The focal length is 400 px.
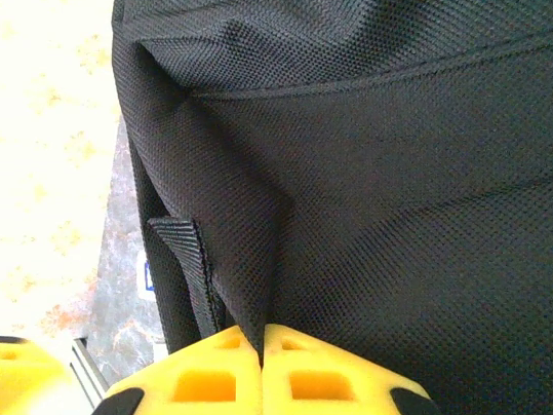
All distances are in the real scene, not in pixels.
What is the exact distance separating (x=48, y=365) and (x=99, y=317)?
476 millimetres

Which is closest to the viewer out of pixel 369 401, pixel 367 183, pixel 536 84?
pixel 369 401

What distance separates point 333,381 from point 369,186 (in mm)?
52

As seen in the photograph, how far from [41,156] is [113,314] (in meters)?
0.248

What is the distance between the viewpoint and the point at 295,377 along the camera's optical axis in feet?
0.235

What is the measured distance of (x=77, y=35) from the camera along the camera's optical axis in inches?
21.65

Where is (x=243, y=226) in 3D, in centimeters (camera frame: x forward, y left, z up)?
(10.0, 0.8, -0.5)

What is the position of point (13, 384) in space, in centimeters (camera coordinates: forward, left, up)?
(16.2, 10.8, -7.2)

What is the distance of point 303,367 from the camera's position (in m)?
0.072

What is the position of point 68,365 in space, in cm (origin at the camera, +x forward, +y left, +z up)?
(67.7, 35.5, -26.8)

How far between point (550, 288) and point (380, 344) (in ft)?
0.124

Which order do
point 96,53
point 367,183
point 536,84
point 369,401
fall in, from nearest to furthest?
1. point 369,401
2. point 536,84
3. point 367,183
4. point 96,53

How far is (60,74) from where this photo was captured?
0.548 metres

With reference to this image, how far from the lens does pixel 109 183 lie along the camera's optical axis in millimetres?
635

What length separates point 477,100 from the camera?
0.090m

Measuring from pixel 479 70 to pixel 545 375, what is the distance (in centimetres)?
6.5

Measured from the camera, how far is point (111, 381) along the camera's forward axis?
55.6 cm

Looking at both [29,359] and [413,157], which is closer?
[413,157]

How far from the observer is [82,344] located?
0.660 meters

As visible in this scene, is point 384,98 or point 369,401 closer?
point 369,401

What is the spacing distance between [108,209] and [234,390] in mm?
571

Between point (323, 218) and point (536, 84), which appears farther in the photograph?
point (323, 218)

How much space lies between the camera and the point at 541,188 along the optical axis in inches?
3.34
